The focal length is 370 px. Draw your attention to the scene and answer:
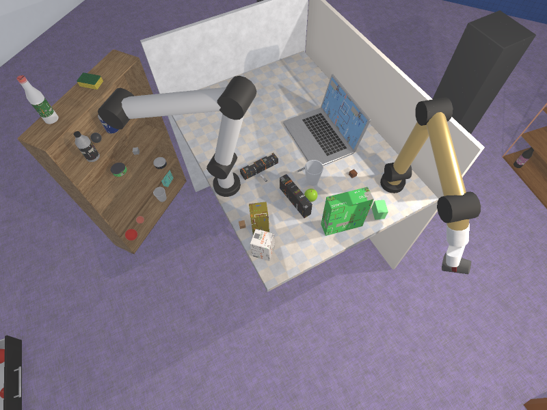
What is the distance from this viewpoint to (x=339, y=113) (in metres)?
1.811

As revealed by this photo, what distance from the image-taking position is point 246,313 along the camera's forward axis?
2.304 meters

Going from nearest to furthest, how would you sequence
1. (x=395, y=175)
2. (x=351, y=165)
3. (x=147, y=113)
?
1. (x=147, y=113)
2. (x=395, y=175)
3. (x=351, y=165)

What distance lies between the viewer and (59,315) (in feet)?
7.605

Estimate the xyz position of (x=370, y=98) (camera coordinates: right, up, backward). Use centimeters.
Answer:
(48.9, 53.7, -184.7)

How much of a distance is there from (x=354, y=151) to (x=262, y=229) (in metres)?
0.634

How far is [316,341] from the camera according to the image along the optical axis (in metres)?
2.215

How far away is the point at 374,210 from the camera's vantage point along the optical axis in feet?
5.266

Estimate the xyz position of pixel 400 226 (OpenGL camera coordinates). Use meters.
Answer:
(0.730, -0.124, -2.118)

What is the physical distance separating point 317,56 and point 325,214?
1.118 m

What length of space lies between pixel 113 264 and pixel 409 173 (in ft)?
6.477

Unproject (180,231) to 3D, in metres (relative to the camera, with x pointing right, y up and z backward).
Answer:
(-0.656, -0.191, -2.606)

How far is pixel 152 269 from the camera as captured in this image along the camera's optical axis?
246.5 cm

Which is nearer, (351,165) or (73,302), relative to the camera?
(351,165)

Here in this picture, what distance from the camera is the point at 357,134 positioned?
173.1cm

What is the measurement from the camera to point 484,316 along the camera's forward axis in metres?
2.273

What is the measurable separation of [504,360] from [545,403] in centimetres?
30.3

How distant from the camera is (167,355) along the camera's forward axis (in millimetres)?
2186

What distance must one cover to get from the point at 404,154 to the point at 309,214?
464 mm

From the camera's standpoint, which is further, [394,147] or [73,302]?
[73,302]

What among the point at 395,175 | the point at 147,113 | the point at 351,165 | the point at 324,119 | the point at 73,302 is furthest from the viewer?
the point at 73,302

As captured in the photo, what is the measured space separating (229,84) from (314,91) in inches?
37.66
